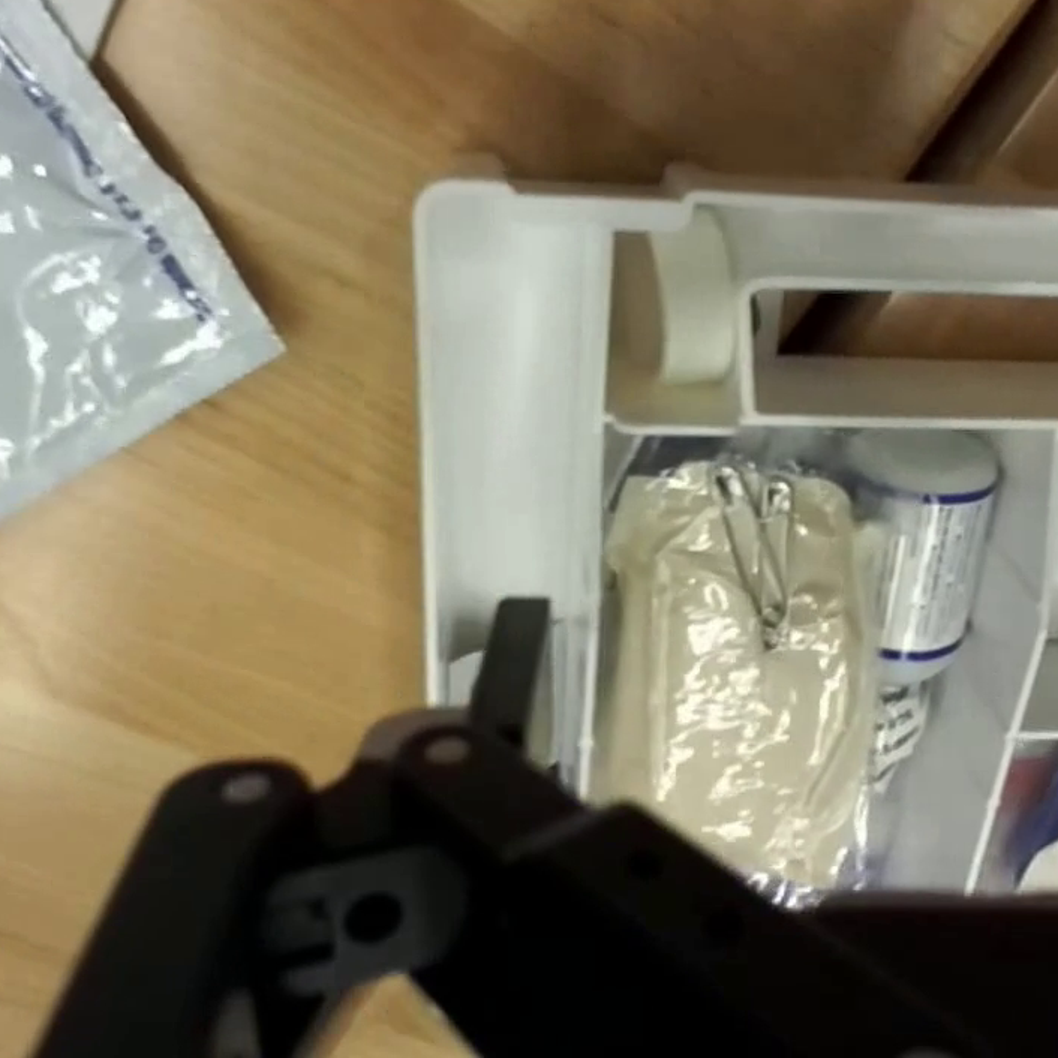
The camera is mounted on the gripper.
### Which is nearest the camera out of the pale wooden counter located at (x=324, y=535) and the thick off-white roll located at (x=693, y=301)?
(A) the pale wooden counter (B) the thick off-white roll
(B) the thick off-white roll

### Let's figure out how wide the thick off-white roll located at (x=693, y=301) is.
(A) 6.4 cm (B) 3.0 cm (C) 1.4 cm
(C) 1.4 cm

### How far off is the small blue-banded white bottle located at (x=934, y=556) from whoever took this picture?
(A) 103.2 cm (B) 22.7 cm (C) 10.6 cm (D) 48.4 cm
(B) 22.7 cm

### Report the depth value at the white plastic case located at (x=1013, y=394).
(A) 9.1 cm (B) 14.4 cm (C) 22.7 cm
(C) 22.7 cm

